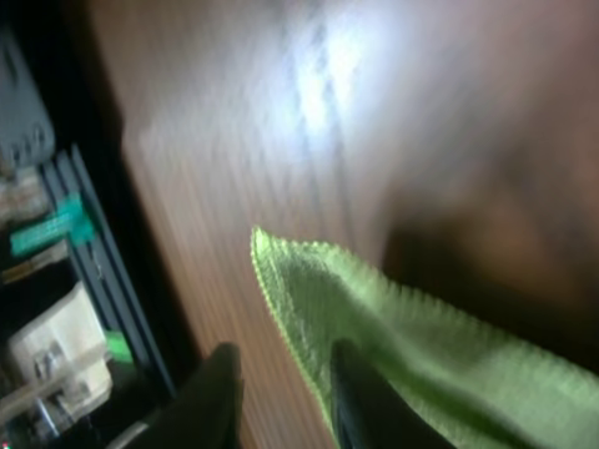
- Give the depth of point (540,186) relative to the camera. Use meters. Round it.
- ~0.11 m
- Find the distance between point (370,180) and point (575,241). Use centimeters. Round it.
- ~6 cm
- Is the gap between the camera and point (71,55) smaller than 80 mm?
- no
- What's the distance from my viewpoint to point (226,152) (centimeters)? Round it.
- ~16 cm
